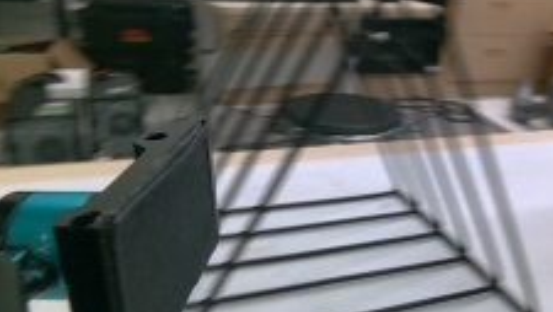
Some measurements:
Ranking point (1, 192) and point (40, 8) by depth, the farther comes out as point (40, 8).
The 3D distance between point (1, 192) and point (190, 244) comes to 363 mm.
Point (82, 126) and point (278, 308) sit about 1345 mm from each other.
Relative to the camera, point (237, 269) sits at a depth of 317 mm.
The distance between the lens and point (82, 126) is 1517 mm.
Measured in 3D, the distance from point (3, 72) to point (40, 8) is 758 mm.
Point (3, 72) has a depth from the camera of 2288 mm.
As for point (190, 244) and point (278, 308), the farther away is point (278, 308).
